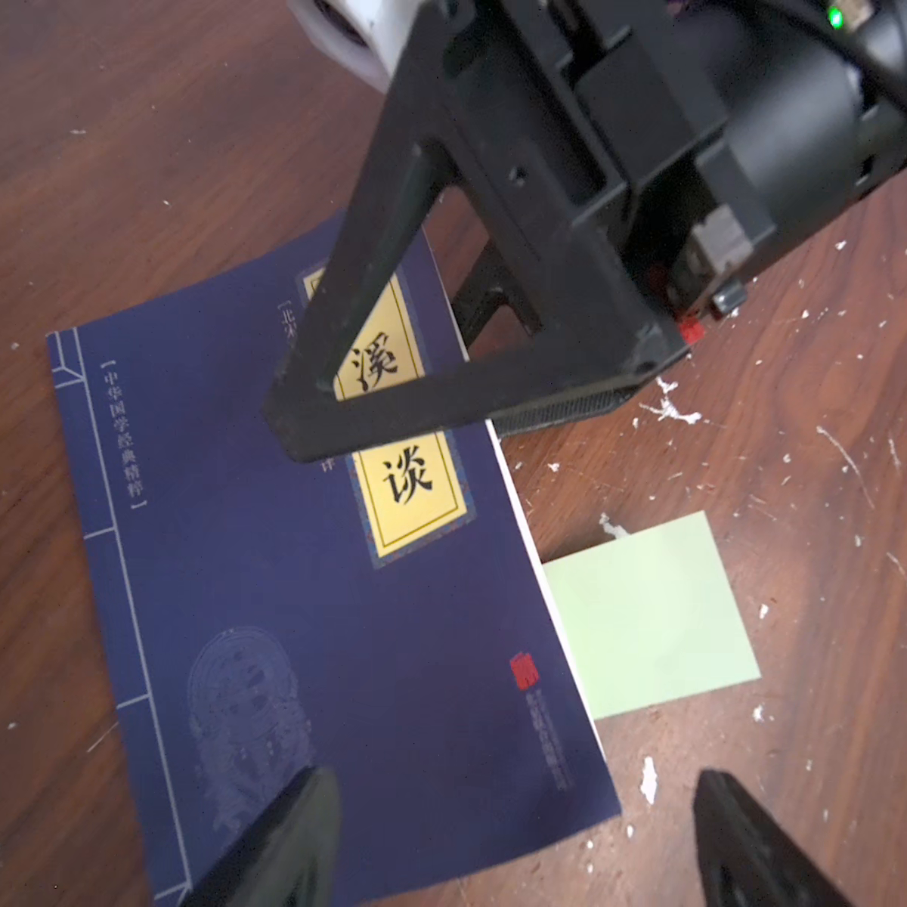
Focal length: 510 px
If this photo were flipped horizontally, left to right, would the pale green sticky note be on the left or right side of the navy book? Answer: left
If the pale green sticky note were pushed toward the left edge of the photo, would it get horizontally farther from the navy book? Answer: no
